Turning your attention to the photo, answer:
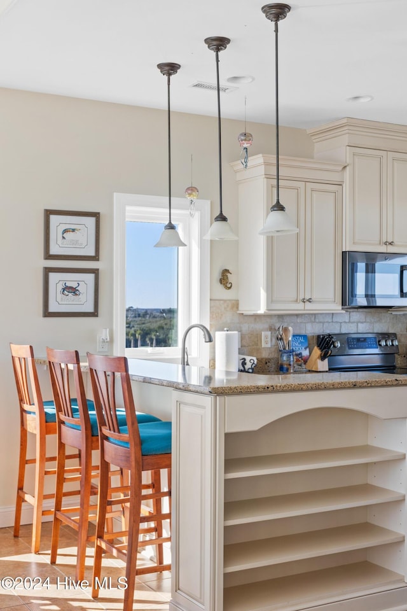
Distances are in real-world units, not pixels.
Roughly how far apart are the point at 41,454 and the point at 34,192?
162cm

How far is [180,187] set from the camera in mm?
4758

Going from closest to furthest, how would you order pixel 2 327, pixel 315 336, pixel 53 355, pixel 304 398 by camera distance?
pixel 304 398 → pixel 53 355 → pixel 2 327 → pixel 315 336

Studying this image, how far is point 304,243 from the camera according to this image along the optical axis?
188 inches

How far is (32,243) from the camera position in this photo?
4305mm

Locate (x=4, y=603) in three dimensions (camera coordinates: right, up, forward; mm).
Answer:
(-889, -1325, 3078)

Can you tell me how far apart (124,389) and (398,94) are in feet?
8.88

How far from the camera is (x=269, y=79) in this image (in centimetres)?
402

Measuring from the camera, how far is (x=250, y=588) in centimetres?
283

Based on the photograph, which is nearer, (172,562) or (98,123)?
(172,562)

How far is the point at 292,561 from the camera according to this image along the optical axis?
9.34ft

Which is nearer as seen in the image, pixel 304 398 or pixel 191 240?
pixel 304 398

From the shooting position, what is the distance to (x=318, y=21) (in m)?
3.20

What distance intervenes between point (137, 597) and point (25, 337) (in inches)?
70.3

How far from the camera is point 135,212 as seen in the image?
4703mm

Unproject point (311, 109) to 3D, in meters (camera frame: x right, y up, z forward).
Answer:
(0.72, 1.31, 4.64)

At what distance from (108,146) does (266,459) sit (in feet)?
8.30

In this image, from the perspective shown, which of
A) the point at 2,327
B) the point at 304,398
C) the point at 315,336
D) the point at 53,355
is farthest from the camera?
the point at 315,336

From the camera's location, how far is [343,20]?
3188mm

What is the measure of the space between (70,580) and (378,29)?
3.03 metres

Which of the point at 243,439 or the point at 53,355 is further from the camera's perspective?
the point at 53,355

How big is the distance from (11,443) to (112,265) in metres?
1.29

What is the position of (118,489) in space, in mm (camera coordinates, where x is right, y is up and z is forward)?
(-417, -900, 3389)
